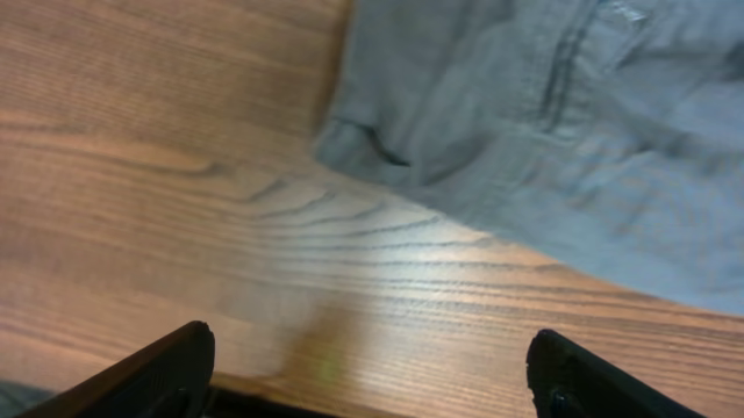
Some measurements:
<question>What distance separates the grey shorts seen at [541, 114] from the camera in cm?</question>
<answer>19.0 cm.</answer>
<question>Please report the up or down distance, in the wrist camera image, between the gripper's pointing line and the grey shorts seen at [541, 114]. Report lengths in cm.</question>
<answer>3.2 cm up.</answer>
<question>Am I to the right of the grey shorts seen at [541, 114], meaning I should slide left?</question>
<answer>Nope.</answer>
